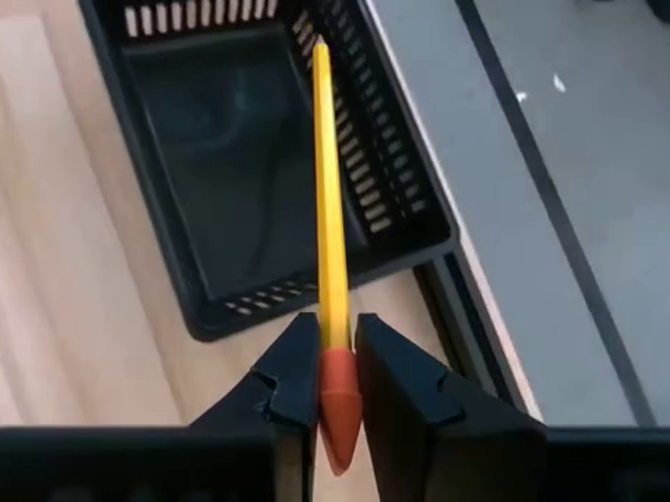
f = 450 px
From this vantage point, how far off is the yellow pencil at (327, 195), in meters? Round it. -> 0.13
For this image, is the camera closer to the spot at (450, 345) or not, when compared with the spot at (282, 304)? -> No.
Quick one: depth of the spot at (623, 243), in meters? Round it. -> 1.49
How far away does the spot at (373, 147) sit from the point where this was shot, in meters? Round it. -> 0.21
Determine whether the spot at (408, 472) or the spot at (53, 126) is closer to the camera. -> spot at (408, 472)
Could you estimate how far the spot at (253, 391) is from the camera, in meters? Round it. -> 0.07
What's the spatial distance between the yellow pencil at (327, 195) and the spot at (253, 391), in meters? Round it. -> 0.07
